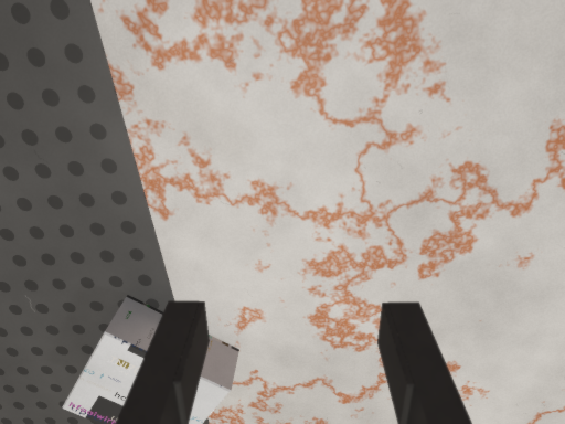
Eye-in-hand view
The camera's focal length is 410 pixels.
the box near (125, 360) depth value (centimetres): 20.5
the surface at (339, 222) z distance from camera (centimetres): 19.5
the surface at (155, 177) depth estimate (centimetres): 19.0
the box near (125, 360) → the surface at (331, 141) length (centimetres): 14.8
